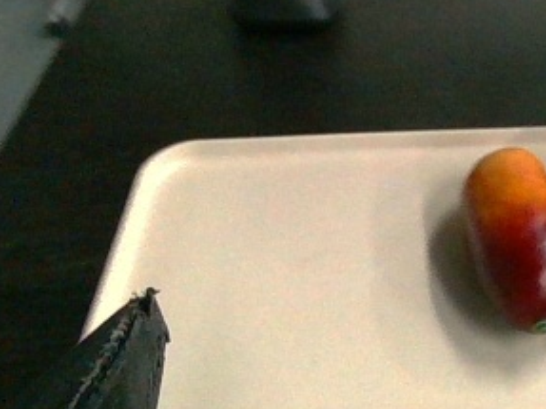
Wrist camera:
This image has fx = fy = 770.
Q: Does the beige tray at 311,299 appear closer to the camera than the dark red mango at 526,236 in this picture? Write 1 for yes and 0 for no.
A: 0
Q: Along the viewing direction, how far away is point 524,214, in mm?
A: ~371mm.
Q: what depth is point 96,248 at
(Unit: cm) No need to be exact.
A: ~48cm.
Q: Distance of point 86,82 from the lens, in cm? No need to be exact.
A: ~61cm.
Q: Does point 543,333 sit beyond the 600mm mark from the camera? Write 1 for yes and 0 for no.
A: 0
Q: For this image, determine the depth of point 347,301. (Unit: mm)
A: ~419mm.
